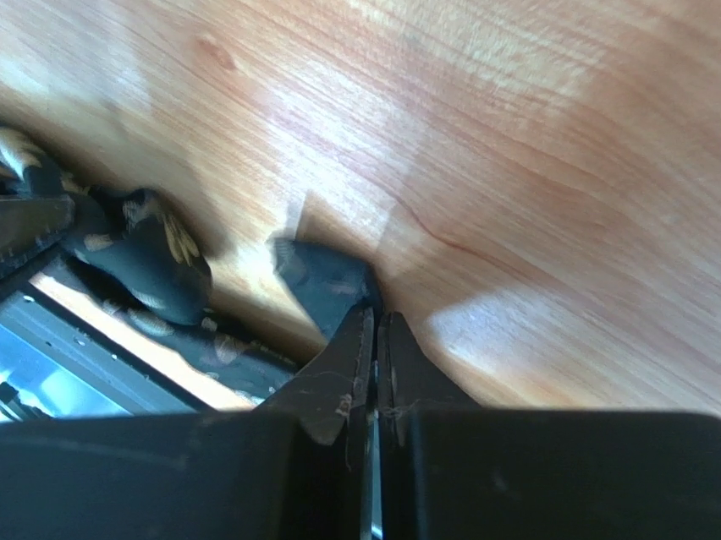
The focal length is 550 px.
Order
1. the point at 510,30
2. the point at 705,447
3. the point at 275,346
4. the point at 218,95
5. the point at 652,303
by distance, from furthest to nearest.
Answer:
the point at 275,346 → the point at 218,95 → the point at 652,303 → the point at 510,30 → the point at 705,447

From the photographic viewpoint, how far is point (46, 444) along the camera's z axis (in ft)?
0.113

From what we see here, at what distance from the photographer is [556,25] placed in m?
0.076

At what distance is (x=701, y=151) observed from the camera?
0.255 feet

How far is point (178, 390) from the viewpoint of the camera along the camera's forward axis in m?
0.349

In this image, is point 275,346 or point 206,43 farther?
point 275,346

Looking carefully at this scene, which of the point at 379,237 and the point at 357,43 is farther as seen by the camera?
the point at 379,237

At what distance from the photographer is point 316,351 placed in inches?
7.82

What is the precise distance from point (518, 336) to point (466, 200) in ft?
0.136

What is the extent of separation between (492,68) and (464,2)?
0.037 feet

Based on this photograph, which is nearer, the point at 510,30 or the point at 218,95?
the point at 510,30

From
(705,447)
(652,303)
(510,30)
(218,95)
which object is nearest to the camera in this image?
(705,447)

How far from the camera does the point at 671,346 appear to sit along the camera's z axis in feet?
0.353

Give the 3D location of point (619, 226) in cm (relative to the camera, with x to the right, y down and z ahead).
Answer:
(4.6, -0.8, 9.4)

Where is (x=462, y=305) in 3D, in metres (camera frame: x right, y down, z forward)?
(0.025, 0.009, 0.134)

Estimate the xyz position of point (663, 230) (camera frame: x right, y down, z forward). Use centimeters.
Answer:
(5.2, -0.7, 9.0)

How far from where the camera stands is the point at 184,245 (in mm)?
173

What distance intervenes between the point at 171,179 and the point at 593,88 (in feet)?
0.407

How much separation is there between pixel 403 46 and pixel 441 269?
54 millimetres

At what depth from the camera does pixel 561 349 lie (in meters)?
0.127

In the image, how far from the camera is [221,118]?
5.14 inches

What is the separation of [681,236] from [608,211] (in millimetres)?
12

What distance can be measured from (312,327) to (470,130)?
0.346 ft
